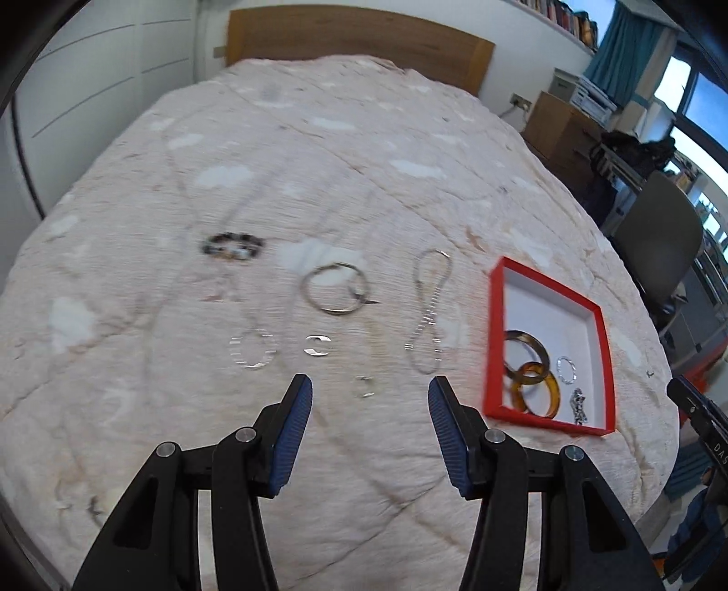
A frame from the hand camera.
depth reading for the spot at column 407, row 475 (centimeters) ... 21
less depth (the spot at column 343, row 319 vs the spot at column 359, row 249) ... spot at column 343, row 319
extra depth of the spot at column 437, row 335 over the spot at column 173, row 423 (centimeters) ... 10
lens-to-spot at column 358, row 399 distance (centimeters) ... 24
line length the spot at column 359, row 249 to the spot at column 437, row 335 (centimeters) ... 14
